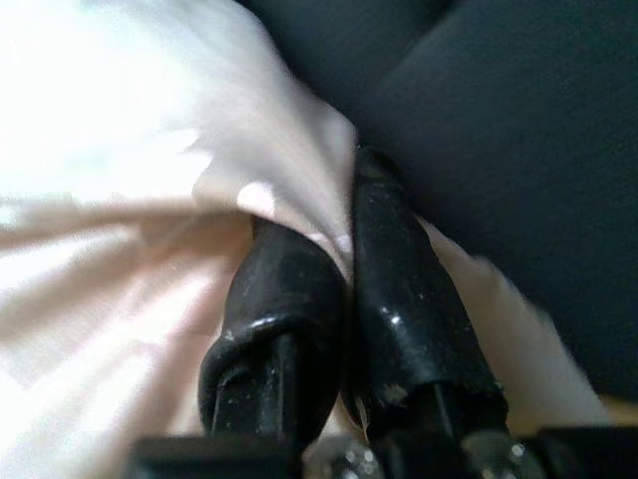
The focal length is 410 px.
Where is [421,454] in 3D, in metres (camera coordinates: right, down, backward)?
(0.016, 0.033, -0.060)

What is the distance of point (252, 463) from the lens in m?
0.05

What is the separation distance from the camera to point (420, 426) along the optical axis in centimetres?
7.3

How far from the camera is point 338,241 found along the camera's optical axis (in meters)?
0.06

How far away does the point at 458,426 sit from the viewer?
71mm

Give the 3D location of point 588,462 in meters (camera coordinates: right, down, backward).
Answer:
(0.038, 0.031, -0.054)

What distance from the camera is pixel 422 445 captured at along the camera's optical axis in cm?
6.1

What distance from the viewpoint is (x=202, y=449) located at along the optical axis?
1.86 inches

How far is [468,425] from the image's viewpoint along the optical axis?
2.91 inches

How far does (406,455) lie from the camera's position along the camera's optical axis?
0.194 feet

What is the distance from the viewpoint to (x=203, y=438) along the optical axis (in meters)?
0.05
